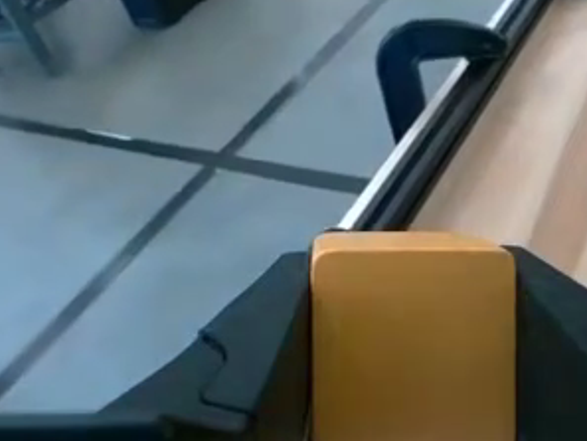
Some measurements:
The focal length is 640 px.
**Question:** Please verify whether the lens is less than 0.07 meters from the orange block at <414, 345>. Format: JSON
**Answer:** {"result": false}

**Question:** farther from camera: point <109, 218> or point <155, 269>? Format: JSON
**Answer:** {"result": "point <109, 218>"}

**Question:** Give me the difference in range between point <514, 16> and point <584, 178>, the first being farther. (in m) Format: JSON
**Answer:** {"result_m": 0.132}

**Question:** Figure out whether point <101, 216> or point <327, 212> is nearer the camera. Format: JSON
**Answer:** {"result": "point <327, 212>"}

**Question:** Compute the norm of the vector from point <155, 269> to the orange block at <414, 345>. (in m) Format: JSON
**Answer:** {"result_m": 1.899}

